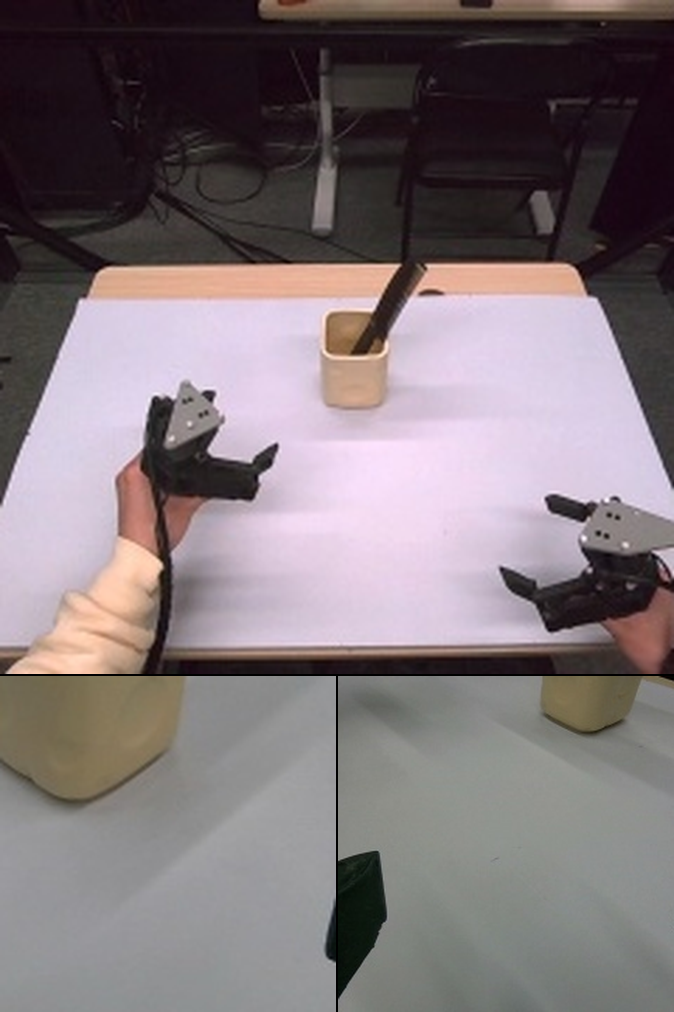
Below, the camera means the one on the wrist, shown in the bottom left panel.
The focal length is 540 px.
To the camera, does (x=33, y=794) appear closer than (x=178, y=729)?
Yes

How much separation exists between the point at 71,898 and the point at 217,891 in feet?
0.196

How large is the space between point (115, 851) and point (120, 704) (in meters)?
0.063

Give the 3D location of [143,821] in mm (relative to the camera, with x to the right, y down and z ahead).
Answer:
(-12, -10, 255)

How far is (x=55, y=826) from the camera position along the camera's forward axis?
0.813 feet

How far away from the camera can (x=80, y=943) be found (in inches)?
8.18

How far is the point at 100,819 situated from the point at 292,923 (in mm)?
92

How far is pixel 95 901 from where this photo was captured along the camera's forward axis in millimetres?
222

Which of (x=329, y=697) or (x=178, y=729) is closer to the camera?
(x=178, y=729)

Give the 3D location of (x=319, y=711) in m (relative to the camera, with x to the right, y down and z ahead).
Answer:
(0.078, -0.071, 0.322)

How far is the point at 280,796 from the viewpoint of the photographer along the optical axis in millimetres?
274

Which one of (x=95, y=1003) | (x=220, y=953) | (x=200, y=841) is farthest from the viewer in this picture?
(x=200, y=841)

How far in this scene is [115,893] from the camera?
0.226 metres

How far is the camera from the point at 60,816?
0.830 feet

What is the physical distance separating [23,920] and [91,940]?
0.028 m

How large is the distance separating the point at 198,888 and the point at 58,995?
0.242 feet

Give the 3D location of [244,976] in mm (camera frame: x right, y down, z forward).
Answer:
(26, 48, 207)

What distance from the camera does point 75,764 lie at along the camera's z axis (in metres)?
0.234

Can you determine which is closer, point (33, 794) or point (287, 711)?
point (33, 794)

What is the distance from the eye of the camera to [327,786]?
0.281 m

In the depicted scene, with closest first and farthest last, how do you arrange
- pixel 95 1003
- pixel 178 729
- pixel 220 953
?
pixel 95 1003 → pixel 220 953 → pixel 178 729

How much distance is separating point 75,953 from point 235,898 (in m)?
0.068

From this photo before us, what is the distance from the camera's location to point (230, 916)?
22.4cm
